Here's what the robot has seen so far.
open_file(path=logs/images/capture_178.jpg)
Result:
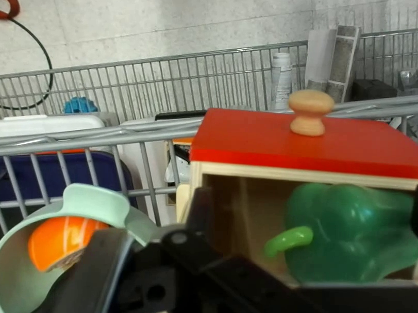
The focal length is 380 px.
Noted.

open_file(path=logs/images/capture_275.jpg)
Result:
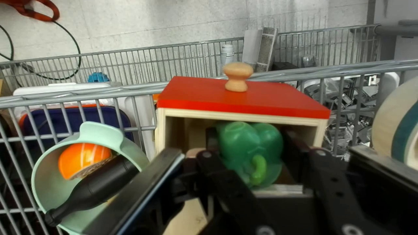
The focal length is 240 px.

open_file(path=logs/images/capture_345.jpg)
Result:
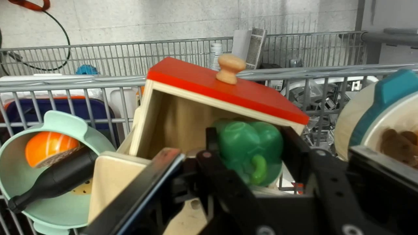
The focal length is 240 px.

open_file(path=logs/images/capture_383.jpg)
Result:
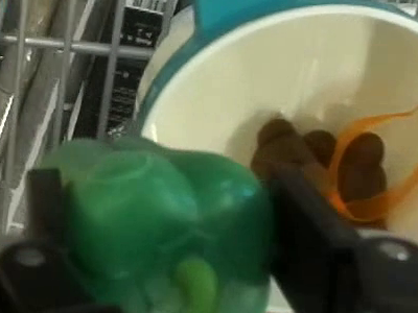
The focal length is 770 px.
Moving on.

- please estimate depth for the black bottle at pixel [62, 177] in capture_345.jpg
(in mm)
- 236 mm.
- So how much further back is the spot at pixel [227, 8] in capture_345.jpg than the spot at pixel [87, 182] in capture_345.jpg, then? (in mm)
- 592 mm.
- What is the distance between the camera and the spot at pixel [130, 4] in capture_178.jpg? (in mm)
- 909 mm.
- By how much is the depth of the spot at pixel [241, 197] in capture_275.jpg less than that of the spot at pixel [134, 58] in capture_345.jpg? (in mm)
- 788 mm.
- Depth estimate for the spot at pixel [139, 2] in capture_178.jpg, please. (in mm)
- 904 mm.
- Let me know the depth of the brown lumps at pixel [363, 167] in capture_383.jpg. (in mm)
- 323 mm.
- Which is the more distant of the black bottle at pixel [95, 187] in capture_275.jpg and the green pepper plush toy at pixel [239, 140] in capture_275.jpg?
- The black bottle.
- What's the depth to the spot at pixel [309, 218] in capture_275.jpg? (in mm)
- 84 mm.
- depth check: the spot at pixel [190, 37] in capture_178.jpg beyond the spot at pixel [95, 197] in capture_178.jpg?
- Yes.
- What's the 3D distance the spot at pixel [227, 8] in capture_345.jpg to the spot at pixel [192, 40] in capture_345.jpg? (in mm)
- 192 mm.
